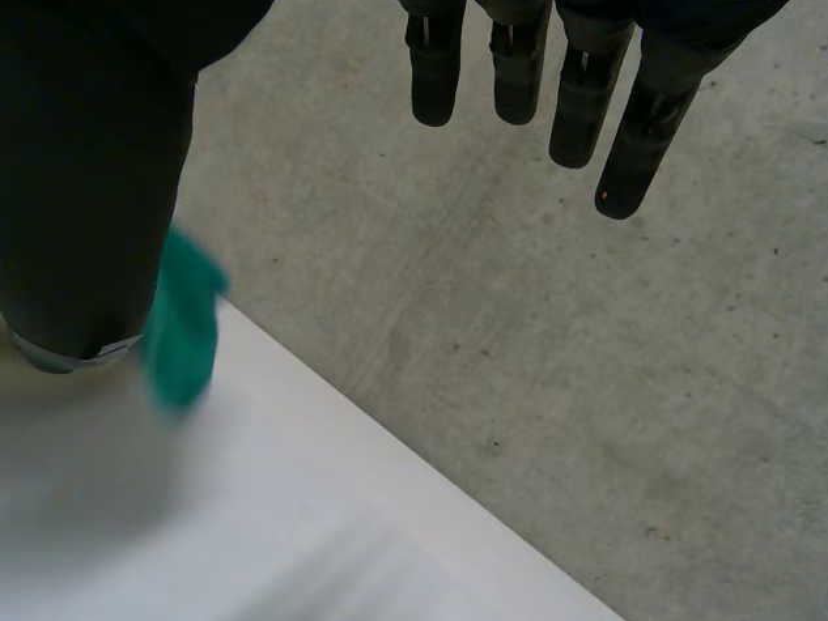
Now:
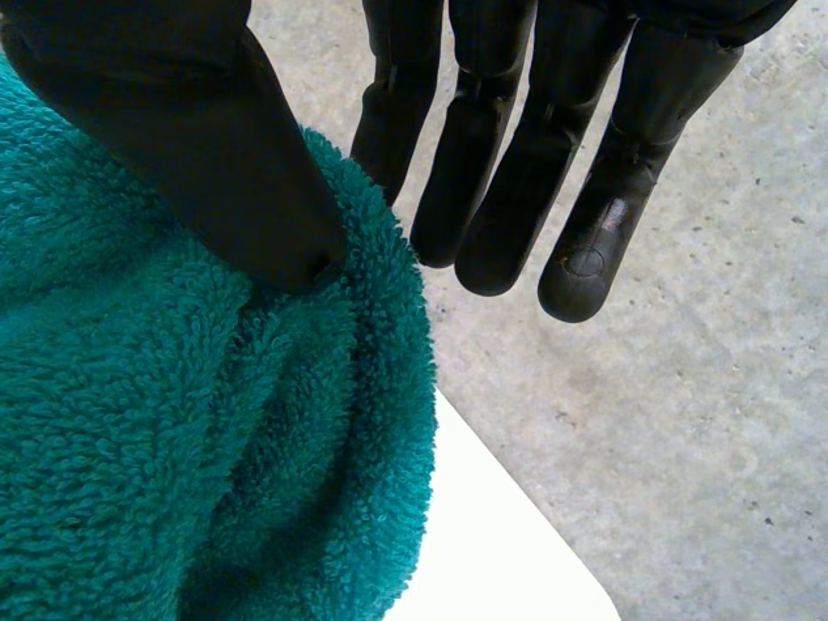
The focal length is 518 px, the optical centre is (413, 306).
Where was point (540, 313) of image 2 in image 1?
[597, 425]
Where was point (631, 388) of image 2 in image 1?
[717, 486]
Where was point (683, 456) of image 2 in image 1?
[801, 552]
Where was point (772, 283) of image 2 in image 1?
[827, 345]
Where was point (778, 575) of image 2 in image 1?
out of view
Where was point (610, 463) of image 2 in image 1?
[721, 575]
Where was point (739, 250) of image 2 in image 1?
[781, 320]
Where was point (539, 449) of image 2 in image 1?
[638, 573]
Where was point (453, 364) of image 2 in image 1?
[520, 498]
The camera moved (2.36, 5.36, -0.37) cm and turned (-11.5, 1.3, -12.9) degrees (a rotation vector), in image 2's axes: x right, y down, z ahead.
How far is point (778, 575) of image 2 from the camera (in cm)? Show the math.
In image 1: out of view, so can't triangulate
Depth by eye ≈ 58.3 cm
